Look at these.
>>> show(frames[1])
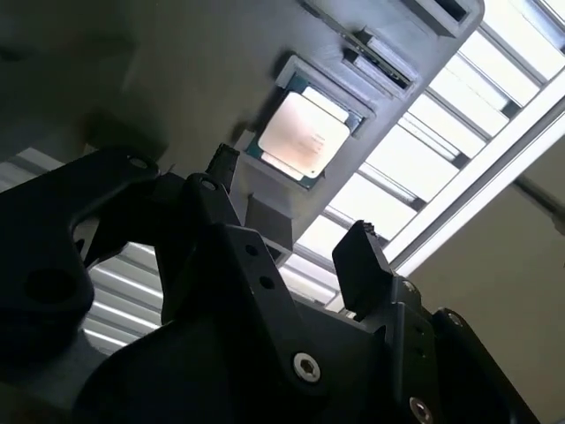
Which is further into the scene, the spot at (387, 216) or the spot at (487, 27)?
The spot at (387, 216) sits farther back.
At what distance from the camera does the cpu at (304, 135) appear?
The camera is 19.6 centimetres from the cpu at (304, 135).
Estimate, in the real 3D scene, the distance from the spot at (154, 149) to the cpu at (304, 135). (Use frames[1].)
They're about 9.3 centimetres apart.
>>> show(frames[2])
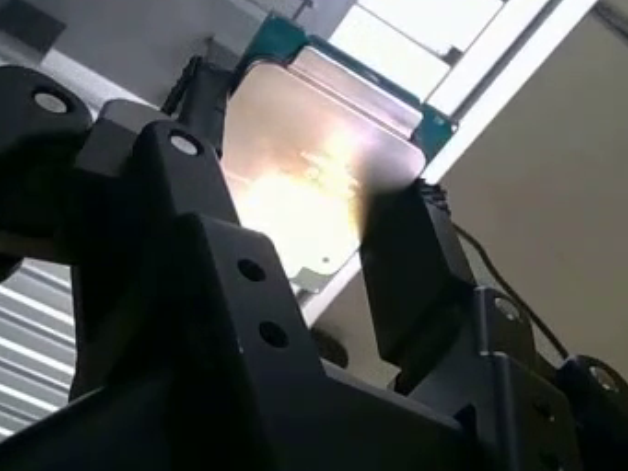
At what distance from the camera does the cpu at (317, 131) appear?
I'd estimate 14.1 centimetres.
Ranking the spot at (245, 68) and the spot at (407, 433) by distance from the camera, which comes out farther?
The spot at (245, 68), it's more distant.
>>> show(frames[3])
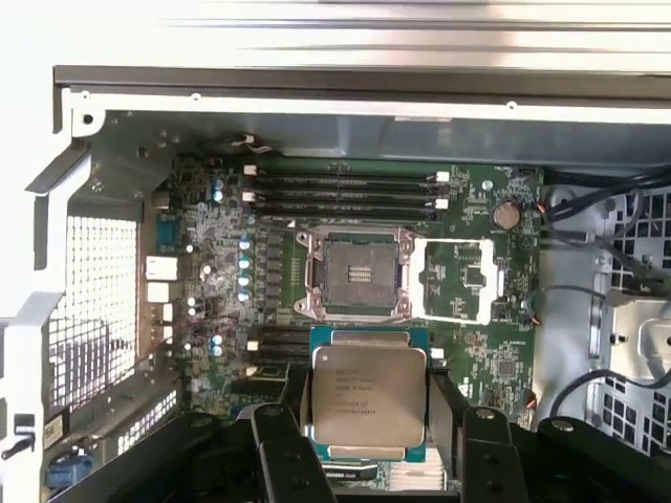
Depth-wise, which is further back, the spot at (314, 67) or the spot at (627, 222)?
The farther one is the spot at (627, 222).
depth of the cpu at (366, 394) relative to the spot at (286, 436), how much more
Something like 5.8 centimetres.
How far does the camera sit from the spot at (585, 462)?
9.4 centimetres from the camera.
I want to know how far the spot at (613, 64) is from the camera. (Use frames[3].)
Maybe 17.4 centimetres.
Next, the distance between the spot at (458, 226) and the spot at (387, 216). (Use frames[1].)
Just about 5.4 centimetres.
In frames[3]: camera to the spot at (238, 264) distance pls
33.5 centimetres, roughly.
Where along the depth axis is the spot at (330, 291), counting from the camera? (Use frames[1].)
Somewhere near 29.0 centimetres.
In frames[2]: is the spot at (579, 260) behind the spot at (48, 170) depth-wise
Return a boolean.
True
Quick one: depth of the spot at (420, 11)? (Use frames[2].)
Depth: 34.3 centimetres.
